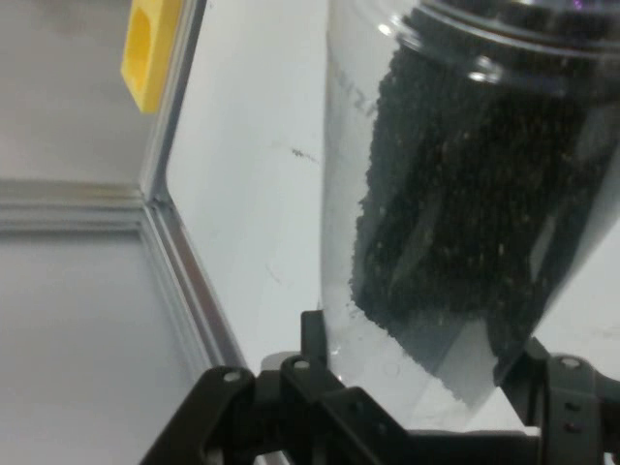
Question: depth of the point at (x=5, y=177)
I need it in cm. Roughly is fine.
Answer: 92 cm

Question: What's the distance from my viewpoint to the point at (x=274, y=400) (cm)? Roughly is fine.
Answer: 13 cm

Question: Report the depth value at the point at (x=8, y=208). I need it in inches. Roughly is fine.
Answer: 32 in

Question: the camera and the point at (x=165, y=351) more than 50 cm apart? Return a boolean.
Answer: True

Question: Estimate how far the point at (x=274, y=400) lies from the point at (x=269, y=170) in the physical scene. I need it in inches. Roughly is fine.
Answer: 16 in

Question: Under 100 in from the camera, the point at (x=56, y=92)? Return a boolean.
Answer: True

